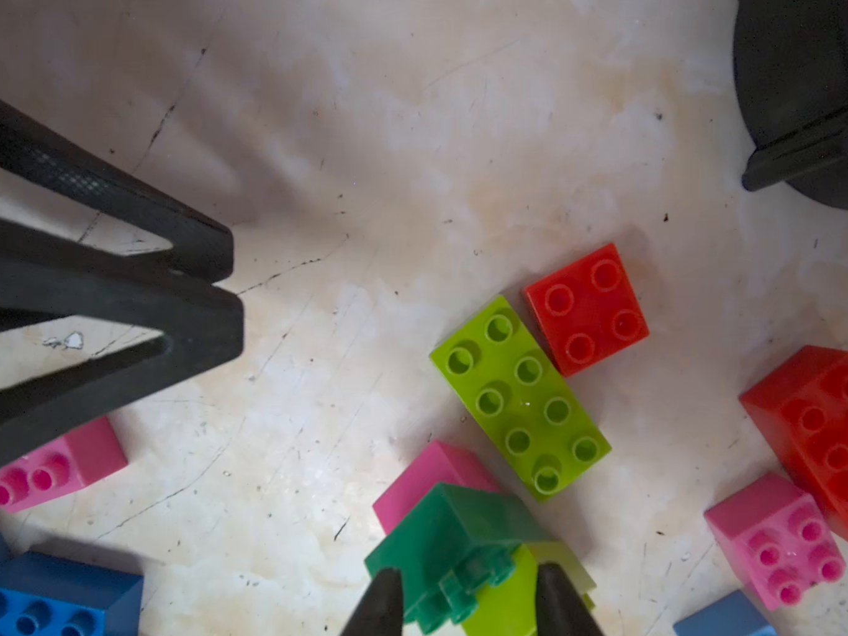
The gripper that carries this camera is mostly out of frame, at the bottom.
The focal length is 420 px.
Compared with the jaws, the small glossy red block at [586, 308] is off to the right.
Compared with the jaws, the blue brick at [56, 611] is off to the left.
The TCP reaches the lime brick at [495, 365] after a tool-frame translation of 0.010 m to the right, 0.025 m up and 0.063 m forward.
Counting only the direction the gripper points, the blue brick at [56, 611] is ahead of the jaw tips by 0.036 m.
